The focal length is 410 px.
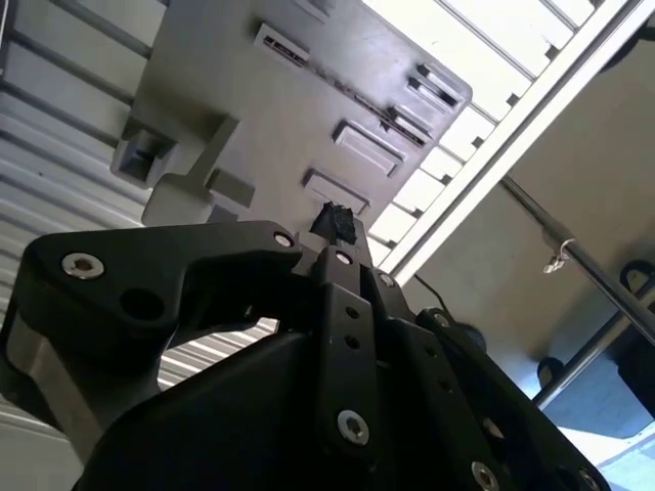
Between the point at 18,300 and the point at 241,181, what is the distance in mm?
275

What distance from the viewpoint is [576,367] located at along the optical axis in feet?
4.65

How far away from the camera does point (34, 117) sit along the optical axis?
31.2 cm

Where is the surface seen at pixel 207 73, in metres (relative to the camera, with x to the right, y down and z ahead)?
(-0.087, -0.126, 0.295)

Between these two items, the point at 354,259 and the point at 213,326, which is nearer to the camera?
the point at 213,326

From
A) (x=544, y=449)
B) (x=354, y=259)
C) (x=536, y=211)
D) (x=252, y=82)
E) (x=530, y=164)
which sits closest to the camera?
(x=544, y=449)

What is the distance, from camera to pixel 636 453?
2.12 m

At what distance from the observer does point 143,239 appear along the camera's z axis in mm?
82

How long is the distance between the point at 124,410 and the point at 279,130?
0.28 m

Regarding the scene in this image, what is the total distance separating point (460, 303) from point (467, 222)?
0.35 metres

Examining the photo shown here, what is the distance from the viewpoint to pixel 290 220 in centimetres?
36.2

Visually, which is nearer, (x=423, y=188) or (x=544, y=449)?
(x=544, y=449)

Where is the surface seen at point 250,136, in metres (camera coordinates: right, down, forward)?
(-0.060, -0.085, 0.319)

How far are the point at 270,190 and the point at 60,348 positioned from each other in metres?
0.29

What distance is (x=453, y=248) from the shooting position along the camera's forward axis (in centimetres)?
138.5

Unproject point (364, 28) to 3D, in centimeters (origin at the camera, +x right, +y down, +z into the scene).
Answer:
(2.7, -15.0, 27.9)

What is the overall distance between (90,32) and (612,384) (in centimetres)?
186.2

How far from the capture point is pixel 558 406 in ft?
5.17

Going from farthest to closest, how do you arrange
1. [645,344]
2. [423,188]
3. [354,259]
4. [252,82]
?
[645,344] → [423,188] → [252,82] → [354,259]

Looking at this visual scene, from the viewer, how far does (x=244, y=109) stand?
1.013 ft

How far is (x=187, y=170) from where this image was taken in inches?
13.18

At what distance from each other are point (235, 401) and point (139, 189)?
328 mm

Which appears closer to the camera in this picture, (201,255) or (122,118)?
(201,255)
